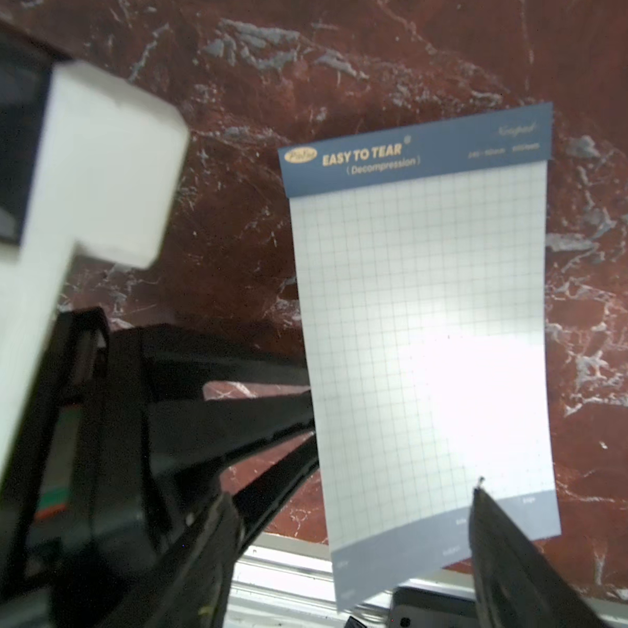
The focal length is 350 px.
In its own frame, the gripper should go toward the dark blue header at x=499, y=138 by 5.2 cm right and 8.2 cm up.
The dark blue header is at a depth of 12.5 cm.
